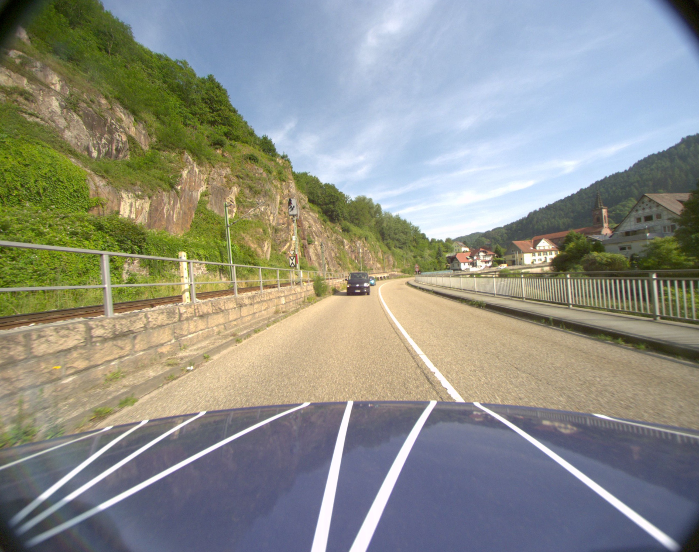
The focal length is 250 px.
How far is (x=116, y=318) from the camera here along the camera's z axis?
707 centimetres

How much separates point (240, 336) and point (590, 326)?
9409mm

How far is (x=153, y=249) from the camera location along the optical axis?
48.7 ft

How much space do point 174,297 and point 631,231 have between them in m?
76.0

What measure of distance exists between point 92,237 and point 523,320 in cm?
1921

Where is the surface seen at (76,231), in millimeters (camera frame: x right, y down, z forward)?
(-13375, -2320, 11952)

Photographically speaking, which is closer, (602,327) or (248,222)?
(602,327)

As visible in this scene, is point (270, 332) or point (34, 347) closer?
point (34, 347)

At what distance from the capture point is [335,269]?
2395 inches

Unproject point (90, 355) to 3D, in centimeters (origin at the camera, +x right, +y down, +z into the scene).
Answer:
(-363, 106, 343)

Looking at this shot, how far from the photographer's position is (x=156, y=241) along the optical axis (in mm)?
15124

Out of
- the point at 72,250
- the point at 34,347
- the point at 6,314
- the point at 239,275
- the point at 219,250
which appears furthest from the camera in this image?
the point at 239,275

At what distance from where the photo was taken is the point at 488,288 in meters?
13.7

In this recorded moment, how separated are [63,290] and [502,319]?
1714 cm

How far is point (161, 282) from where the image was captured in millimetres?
15132

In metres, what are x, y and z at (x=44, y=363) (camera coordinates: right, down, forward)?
(-3.65, 1.01, 2.93)

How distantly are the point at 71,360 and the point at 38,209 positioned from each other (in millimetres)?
18715

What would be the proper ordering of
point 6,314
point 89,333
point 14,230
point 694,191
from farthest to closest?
point 694,191 → point 14,230 → point 6,314 → point 89,333

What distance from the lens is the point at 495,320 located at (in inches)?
346

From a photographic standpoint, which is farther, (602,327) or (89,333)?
(602,327)

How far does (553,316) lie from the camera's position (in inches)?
310

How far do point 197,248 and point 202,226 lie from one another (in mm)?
14552

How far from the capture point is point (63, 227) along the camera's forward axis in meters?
11.9
